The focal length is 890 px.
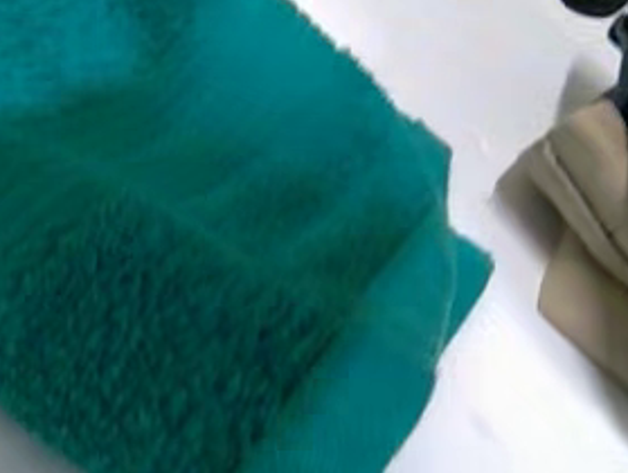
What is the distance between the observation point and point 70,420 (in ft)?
0.520

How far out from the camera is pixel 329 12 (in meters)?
0.350

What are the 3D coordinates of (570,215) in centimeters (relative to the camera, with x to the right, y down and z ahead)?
(8.3, -0.7, 30.4)

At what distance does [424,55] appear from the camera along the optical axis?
378mm

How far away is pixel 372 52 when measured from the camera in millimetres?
349

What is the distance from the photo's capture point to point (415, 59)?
0.370 m

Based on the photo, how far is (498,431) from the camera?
0.809 feet

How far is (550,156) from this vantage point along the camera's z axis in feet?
0.983

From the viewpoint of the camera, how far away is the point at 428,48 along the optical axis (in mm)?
385

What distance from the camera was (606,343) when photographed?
0.296 metres
